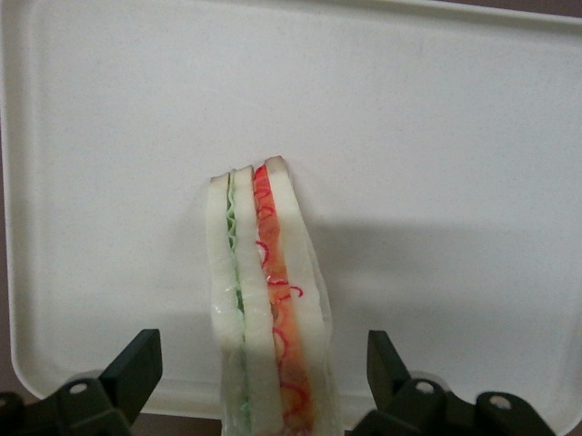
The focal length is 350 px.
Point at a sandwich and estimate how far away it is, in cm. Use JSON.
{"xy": [264, 300], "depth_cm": 15.3}
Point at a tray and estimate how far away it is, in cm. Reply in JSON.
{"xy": [436, 136], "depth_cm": 20.9}
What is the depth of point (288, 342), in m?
0.14
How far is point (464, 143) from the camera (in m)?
0.21
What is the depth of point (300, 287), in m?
0.15
